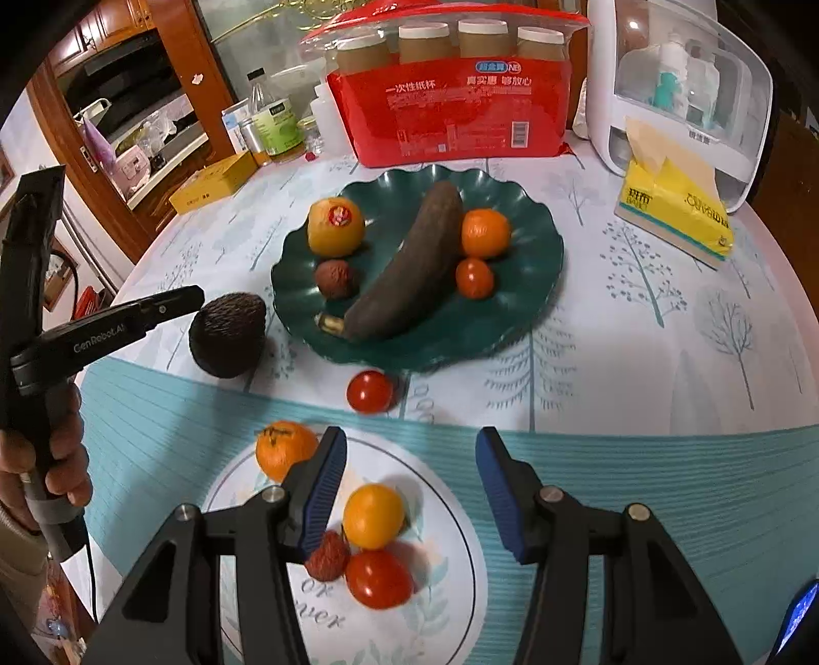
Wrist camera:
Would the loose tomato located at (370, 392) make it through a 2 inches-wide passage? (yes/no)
Yes

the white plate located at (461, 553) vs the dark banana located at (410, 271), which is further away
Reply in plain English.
Comparing how far the white plate located at (461, 553) and the dark banana located at (410, 271) are from the camera, the farther is the dark banana.

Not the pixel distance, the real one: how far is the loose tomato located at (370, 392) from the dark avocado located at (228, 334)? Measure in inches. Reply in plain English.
From the loose tomato located at (370, 392) to the dark avocado located at (228, 334) it is 4.0 inches.

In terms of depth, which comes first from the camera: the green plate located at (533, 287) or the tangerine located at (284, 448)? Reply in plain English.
From the camera's viewpoint, the closer of the green plate located at (533, 287) and the tangerine located at (284, 448) is the tangerine.

